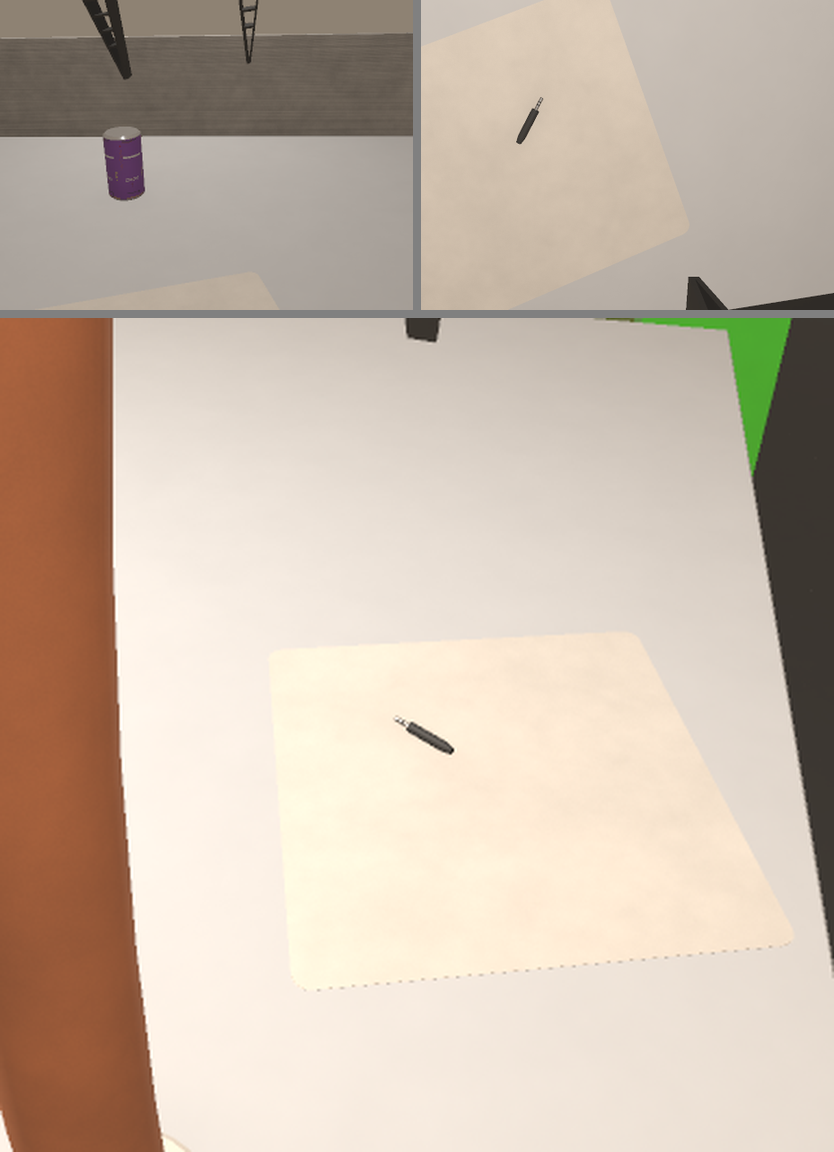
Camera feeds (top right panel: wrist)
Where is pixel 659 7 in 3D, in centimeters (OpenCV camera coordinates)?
(3.2, -14.7, 39.7)

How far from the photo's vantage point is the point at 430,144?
1.284 feet

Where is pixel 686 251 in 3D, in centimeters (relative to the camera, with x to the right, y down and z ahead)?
(6.8, 11.1, 47.8)

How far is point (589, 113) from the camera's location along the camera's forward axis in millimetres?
412

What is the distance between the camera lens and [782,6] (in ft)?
1.377

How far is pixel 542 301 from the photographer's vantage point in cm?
46.1

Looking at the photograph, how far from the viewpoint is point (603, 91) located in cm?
40.9

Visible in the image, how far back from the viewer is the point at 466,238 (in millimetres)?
424

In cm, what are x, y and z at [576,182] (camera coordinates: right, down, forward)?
(-5.4, 2.8, 43.0)

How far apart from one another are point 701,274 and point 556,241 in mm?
179

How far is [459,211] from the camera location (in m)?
0.415

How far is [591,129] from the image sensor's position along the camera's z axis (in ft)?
1.370

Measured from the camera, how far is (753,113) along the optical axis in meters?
0.447
